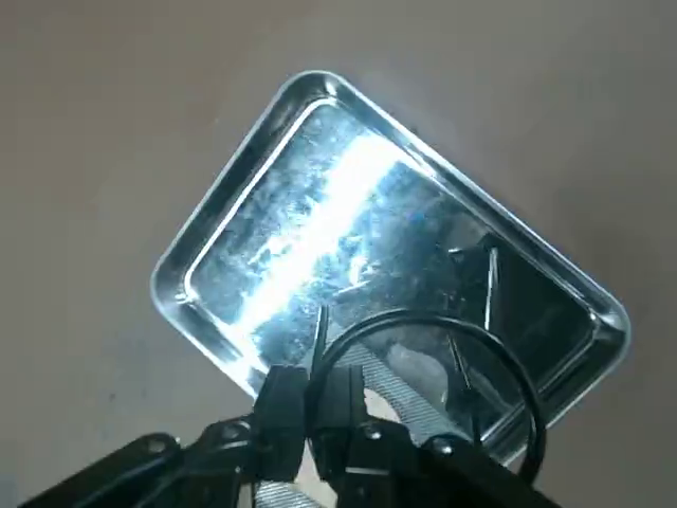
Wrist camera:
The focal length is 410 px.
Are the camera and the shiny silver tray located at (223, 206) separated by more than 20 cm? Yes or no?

yes

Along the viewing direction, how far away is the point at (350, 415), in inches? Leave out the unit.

4.5

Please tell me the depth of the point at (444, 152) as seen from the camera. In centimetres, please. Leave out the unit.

26.3

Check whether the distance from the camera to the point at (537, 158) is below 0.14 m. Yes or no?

no

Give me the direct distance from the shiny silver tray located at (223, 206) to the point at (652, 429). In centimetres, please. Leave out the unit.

31.8

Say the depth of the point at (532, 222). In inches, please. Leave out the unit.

10.1

